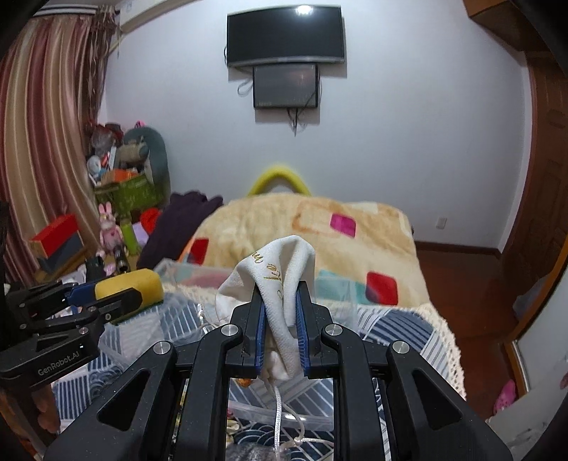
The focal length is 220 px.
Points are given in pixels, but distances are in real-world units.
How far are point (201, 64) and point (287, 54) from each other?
623 millimetres

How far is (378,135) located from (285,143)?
615 millimetres

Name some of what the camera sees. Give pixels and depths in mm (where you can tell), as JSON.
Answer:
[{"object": "white drawstring pouch", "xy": [280, 270], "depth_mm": 104}, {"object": "television", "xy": [286, 35]}, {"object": "sponge", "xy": [130, 284], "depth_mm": 152}]

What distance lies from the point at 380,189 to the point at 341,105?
0.623 meters

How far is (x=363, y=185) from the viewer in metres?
1.394

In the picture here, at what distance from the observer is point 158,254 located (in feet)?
2.154

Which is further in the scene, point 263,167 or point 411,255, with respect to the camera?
point 263,167

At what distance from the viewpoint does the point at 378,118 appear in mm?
1139

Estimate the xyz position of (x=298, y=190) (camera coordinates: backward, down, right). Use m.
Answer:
(-1.463, -0.301, 0.138)

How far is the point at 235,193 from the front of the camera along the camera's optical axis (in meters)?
1.597

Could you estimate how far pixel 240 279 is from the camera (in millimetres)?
115

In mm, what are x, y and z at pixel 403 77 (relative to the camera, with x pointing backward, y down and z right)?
(-950, -1000, 791)

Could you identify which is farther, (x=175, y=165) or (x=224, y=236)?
(x=175, y=165)

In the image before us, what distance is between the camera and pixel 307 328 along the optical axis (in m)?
0.078

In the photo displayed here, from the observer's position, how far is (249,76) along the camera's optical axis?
114.2 centimetres

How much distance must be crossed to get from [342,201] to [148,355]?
1.532 metres

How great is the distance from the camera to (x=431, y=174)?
4.044 feet

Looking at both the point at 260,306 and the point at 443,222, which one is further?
the point at 443,222
